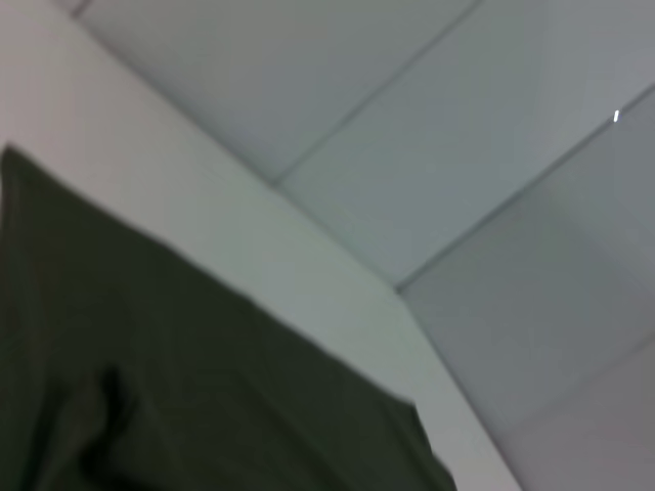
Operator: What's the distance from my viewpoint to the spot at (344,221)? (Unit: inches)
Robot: Approx. 45 inches.
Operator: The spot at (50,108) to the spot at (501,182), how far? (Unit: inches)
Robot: Approx. 34 inches.
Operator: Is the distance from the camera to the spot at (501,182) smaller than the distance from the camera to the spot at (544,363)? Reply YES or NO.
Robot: NO.
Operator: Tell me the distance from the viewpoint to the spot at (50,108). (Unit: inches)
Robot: Approx. 21 inches.
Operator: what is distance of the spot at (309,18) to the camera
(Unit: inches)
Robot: Approx. 36 inches.
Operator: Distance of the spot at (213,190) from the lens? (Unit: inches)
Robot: Approx. 30 inches.
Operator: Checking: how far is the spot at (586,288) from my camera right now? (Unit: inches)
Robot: Approx. 41 inches.
